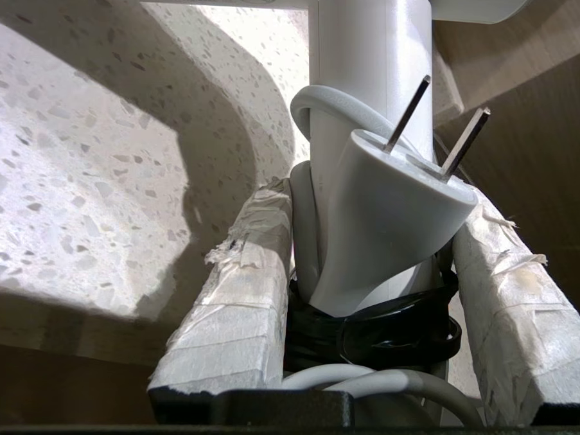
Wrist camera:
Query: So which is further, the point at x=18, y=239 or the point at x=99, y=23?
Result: point at x=99, y=23
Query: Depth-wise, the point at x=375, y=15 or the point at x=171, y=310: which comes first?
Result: point at x=375, y=15
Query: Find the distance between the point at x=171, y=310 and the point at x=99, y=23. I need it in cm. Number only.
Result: 10.0
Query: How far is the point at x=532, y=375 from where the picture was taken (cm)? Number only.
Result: 5.8
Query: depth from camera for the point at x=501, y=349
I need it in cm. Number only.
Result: 6.8
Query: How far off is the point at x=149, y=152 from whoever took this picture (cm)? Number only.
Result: 14.9
